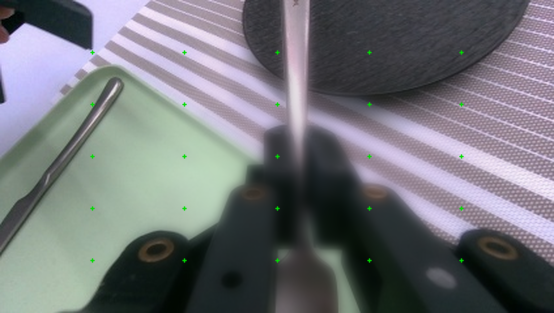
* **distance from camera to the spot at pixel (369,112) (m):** 0.201
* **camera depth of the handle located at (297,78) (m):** 0.096
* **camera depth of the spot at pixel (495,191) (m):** 0.160
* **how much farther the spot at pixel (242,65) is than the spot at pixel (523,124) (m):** 0.081
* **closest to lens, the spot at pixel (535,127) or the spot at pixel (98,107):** spot at pixel (535,127)
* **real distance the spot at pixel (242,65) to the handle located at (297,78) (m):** 0.169
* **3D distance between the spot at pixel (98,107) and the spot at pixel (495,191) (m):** 0.317
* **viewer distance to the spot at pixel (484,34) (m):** 0.181
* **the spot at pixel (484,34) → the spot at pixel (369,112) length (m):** 0.085
